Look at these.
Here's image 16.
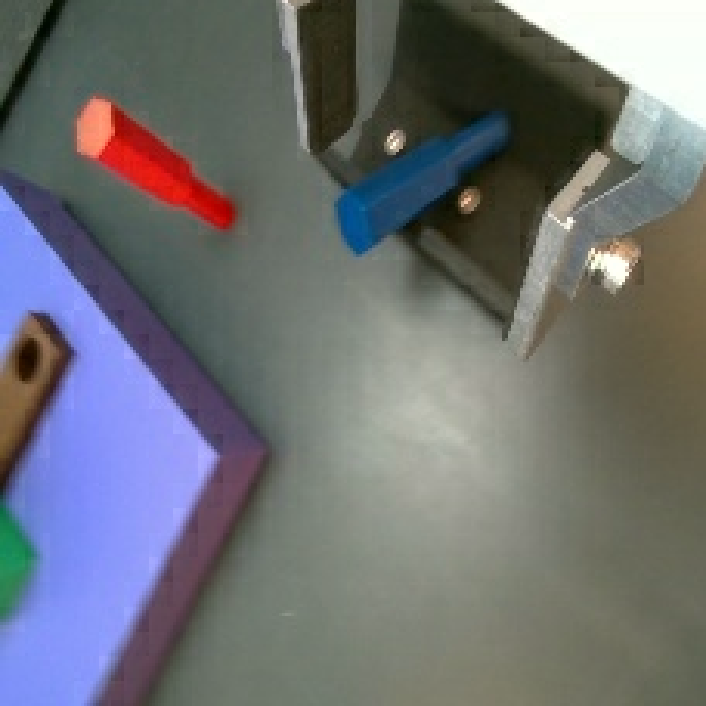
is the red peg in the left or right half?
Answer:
left
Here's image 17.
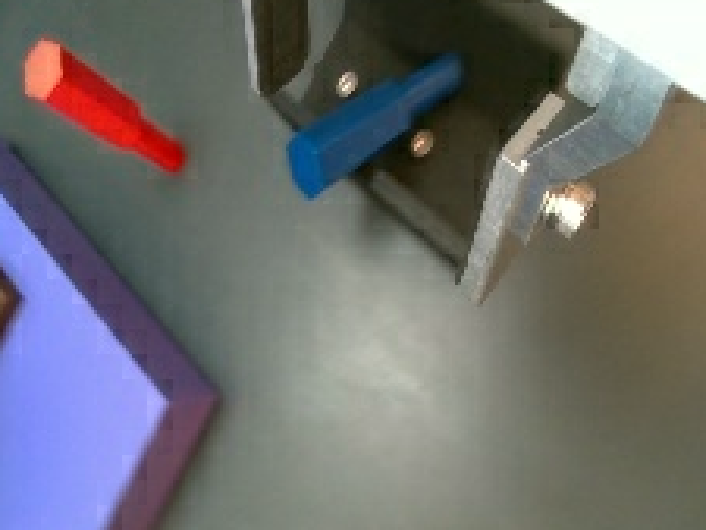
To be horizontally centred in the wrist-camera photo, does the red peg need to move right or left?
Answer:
right
